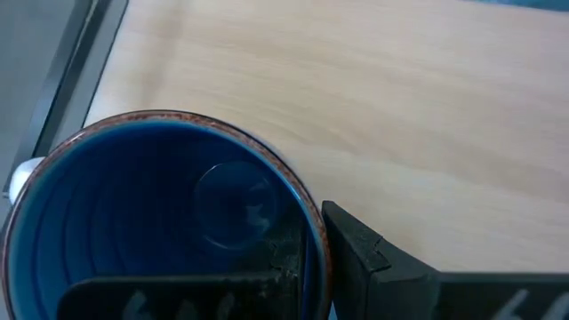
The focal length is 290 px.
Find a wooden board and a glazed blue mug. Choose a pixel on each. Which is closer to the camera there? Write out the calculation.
Wooden board: at (404, 92), depth ~ 18.2 cm
Glazed blue mug: at (151, 199), depth ~ 12.8 cm
Comparison: 12.8 < 18.2
Answer: glazed blue mug
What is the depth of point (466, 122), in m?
0.174
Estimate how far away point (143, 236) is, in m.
0.125
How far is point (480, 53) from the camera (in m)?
0.179
